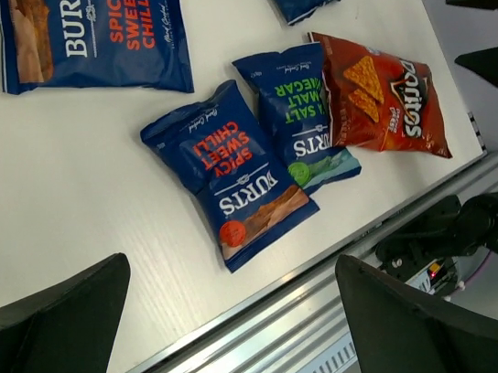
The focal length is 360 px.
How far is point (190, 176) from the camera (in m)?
0.383
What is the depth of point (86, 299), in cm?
10.5
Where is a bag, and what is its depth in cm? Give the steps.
Location: (76, 39)
Endpoints: (2, 43), (185, 41)
Size in pixels = sqrt((185 - 2)^2 + (43 - 41)^2) = 183 px
Physical size: about 17.7 cm
Depth = focal length * physical size / size in pixels = 360 * 17.7 / 183 = 34.8 cm
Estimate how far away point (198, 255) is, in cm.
40.2
